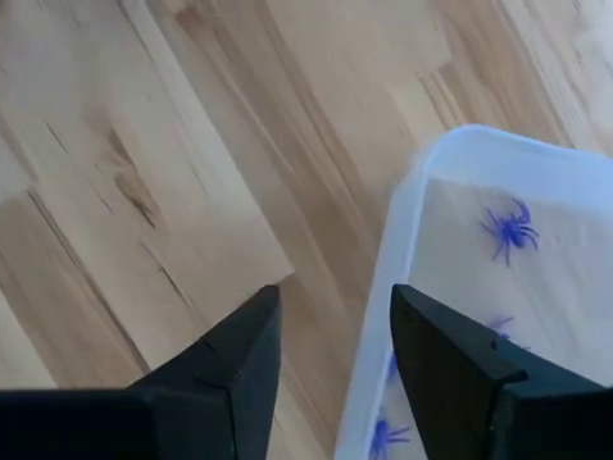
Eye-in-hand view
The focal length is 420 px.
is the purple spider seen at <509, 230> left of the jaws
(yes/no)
no
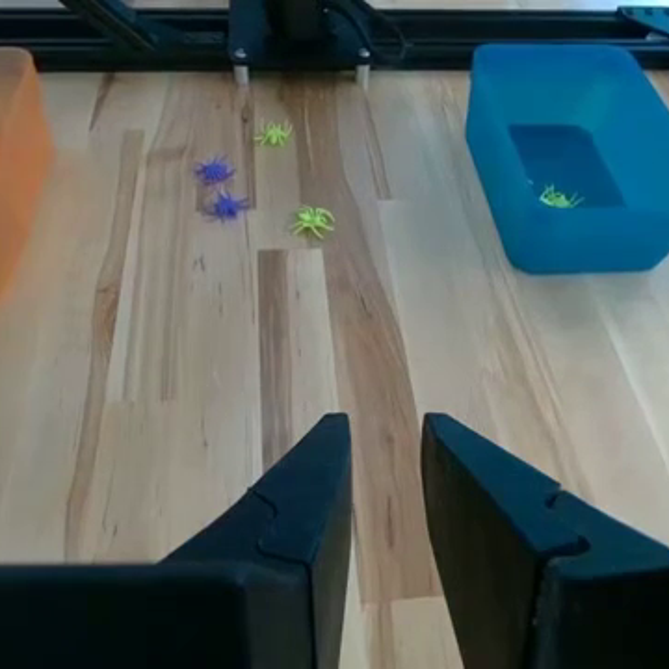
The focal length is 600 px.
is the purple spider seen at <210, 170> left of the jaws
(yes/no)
yes
